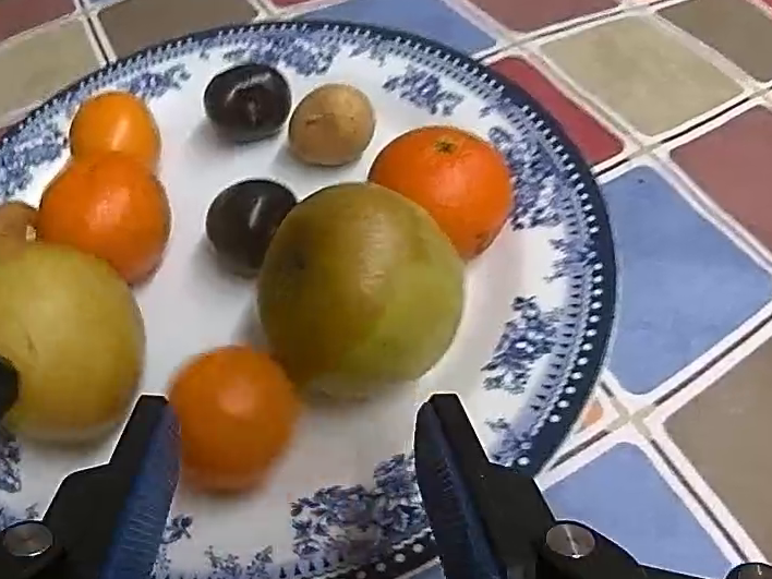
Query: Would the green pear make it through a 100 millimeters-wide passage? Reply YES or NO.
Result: YES
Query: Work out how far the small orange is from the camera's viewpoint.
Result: 137 millimeters
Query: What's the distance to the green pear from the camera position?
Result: 136 millimeters
